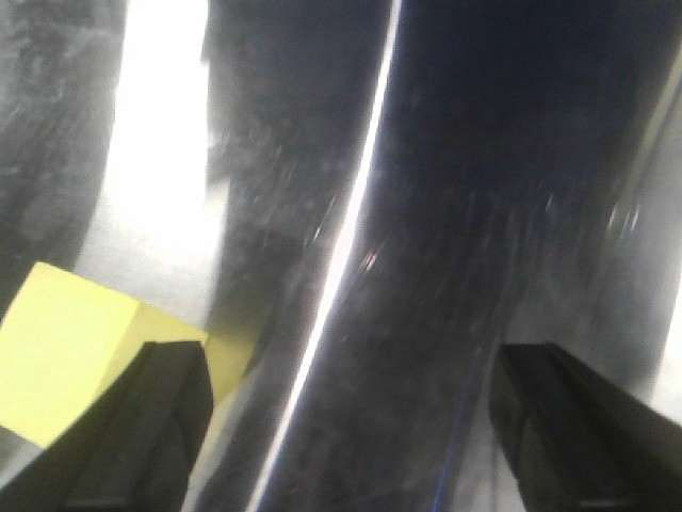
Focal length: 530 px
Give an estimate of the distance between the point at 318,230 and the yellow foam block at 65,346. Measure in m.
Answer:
about 0.130 m
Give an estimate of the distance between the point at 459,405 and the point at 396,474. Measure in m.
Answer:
about 0.039 m
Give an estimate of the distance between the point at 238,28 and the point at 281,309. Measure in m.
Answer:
about 0.189 m
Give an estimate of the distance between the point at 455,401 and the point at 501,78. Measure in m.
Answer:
about 0.173 m
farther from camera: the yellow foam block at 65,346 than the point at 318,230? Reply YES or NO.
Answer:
NO
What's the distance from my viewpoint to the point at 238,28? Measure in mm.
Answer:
about 335 mm
